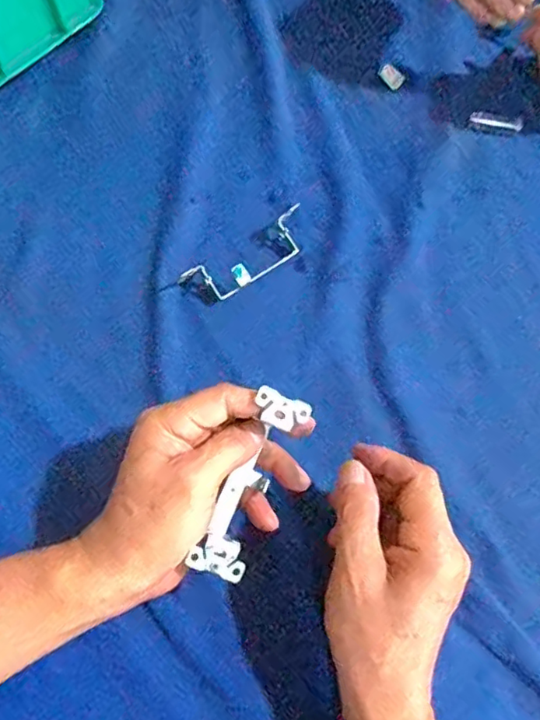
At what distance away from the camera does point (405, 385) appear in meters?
0.413

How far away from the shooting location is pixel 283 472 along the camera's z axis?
0.338 metres

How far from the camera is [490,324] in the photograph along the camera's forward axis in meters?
0.430

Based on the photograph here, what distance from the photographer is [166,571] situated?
12.06 inches

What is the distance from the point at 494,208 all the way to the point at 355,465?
0.260 m

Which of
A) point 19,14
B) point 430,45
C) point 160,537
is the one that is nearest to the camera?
point 160,537

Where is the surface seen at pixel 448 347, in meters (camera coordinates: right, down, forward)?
(0.132, -0.009, 0.422)

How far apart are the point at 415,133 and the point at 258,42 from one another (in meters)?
0.170

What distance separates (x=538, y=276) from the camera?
1.460 feet

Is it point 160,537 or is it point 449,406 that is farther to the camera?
point 449,406

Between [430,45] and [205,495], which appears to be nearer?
[205,495]

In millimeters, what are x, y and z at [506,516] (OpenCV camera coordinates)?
(157, 104, 380)

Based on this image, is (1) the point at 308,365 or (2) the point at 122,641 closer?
(2) the point at 122,641

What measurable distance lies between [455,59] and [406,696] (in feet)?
1.617

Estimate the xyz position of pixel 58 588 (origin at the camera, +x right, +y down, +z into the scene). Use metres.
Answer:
(-0.109, 0.119, 0.296)

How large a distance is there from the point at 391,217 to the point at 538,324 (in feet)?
0.451

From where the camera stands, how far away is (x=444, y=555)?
0.931 feet

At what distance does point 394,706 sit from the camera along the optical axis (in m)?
0.283

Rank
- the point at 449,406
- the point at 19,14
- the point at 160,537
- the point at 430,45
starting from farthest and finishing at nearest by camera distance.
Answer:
the point at 430,45, the point at 19,14, the point at 449,406, the point at 160,537

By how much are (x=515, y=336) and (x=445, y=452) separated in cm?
10.8

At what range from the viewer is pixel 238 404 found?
0.324 m

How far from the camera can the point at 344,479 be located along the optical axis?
1.063ft
